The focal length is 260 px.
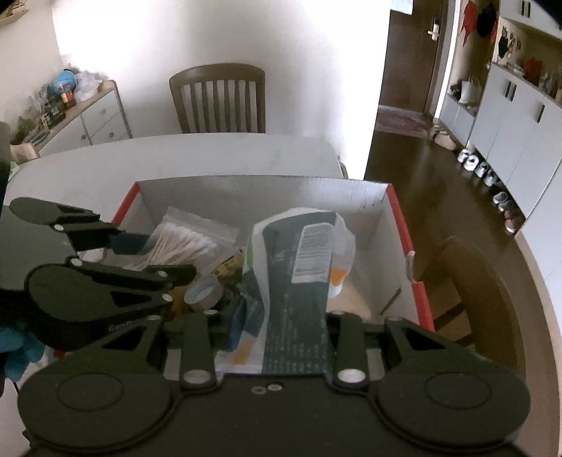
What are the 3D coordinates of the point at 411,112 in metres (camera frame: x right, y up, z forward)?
(1.493, 1.411, 2.353)

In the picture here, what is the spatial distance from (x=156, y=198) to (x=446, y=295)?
43.6cm

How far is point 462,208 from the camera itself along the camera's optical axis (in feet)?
4.78

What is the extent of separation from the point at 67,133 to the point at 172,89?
507 mm

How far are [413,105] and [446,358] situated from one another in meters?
3.10

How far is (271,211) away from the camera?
0.930ft

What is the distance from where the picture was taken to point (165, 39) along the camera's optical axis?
820mm

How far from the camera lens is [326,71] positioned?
0.93 meters

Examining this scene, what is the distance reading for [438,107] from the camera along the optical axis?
6.910ft

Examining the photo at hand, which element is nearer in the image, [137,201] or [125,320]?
[125,320]

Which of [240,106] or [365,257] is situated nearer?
[365,257]

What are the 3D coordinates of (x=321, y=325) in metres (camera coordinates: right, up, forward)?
(0.017, -0.032, 0.094)

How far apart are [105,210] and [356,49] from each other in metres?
1.07

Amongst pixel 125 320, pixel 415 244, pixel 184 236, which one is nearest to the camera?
pixel 125 320

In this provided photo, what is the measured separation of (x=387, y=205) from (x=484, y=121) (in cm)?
220.2

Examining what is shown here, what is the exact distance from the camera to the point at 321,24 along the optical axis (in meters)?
0.77

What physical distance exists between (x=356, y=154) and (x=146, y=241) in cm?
125.7

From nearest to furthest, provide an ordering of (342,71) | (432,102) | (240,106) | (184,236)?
1. (184,236)
2. (342,71)
3. (240,106)
4. (432,102)

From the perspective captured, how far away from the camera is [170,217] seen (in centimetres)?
22.6

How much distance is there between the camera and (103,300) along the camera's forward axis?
10.2 centimetres

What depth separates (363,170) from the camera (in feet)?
4.35

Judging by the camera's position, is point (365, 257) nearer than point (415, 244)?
Yes

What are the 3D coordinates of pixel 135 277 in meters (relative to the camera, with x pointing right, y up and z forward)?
(-0.080, -0.021, 0.133)
